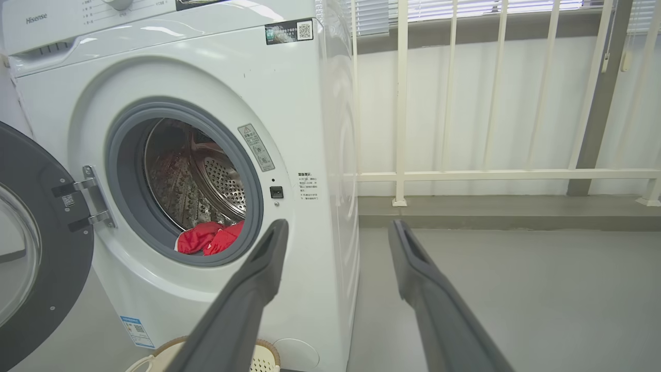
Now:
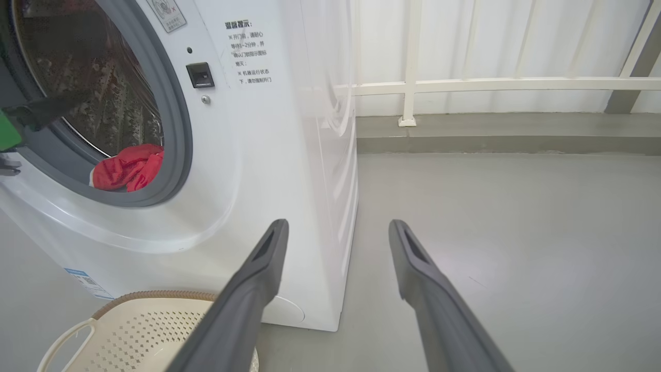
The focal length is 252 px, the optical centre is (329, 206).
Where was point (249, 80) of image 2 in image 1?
[305, 198]
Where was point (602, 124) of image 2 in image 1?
[566, 204]
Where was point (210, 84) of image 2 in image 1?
[281, 197]
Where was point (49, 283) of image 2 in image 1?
[87, 334]
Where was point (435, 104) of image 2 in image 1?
[422, 189]
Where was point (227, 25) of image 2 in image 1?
[299, 174]
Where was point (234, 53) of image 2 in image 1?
[300, 186]
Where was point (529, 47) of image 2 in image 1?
[491, 149]
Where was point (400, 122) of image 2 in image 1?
[394, 202]
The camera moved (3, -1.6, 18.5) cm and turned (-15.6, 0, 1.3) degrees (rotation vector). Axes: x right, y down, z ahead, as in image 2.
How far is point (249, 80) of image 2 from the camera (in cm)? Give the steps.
Same point in image 1: (305, 198)
Lens distortion: small
Corrected for the turn = (305, 198) rotated by (15.6, 0, -1.3) degrees = (303, 128)
Disparity in x = 303 - 249 = 54 px
Pixels from centre = 303 - 329 = -26 px
Depth = (focal length · move right - pixels from centre · move ahead) / disparity = (252 · 3 - (-26) · 18.5) / 54 = (756 - (-481)) / 54 = 1237 / 54 = 22.9 cm
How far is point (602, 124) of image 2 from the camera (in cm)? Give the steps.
Same point in image 1: (566, 204)
Lens distortion: too large to triangulate
Estimated depth ≈ 98.1 cm
